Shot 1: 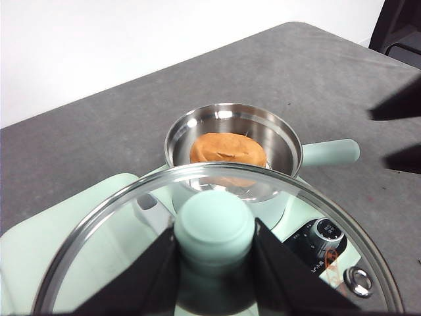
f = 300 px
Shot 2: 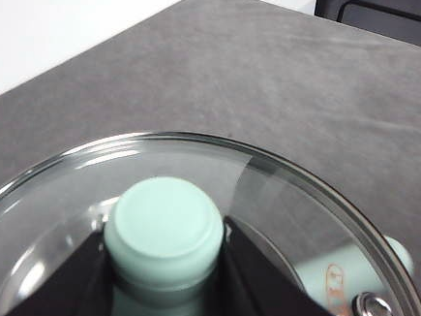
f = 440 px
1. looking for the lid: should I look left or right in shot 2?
left
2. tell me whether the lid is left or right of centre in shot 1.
left
